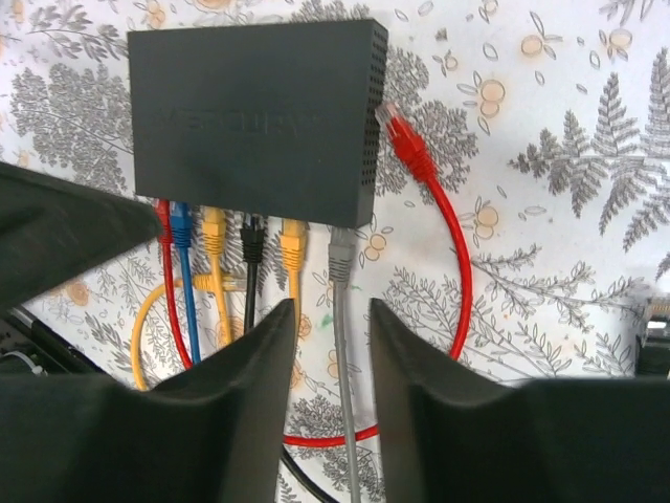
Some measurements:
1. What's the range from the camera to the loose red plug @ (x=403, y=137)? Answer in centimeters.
About 20.3 centimeters.
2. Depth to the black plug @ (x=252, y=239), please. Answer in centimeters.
About 25.2 centimeters.
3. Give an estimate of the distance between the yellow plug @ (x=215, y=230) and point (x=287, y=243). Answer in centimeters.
About 5.3 centimeters.
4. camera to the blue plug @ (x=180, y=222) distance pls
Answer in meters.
About 0.272 meters.
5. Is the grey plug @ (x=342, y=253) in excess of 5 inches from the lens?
Yep.
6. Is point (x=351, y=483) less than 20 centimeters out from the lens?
Nope.
